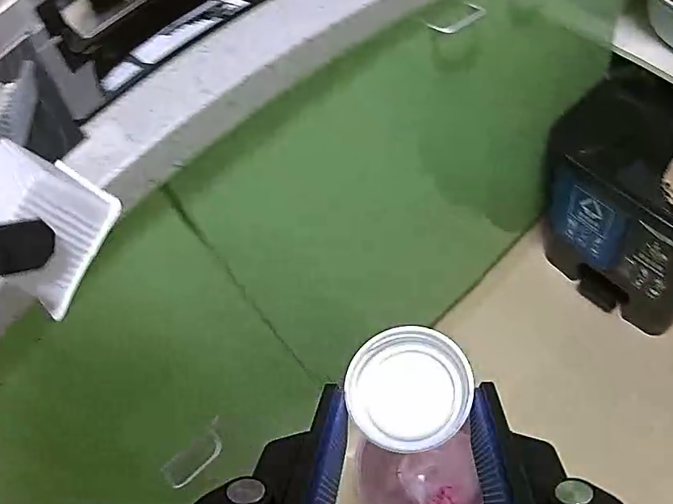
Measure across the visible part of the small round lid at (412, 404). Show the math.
Physical span ≈ 3.2 cm
Edges: (397, 328), (422, 449)
Span in pixels = √((422 − 397)² + (449 − 328)²) = 124 px
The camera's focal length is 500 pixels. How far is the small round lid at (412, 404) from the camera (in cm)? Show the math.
Distance from the camera = focal length × physical span ÷ span in pixels = 500 × 3.2 ÷ 124 = 12.9 cm
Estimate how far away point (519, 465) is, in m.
0.083
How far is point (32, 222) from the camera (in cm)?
13.1
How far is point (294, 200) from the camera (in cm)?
49.3
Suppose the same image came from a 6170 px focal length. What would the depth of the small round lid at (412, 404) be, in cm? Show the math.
Distance from the camera = focal length × physical span ÷ span in pixels = 6170 × 3.2 ÷ 124 = 159.2 cm
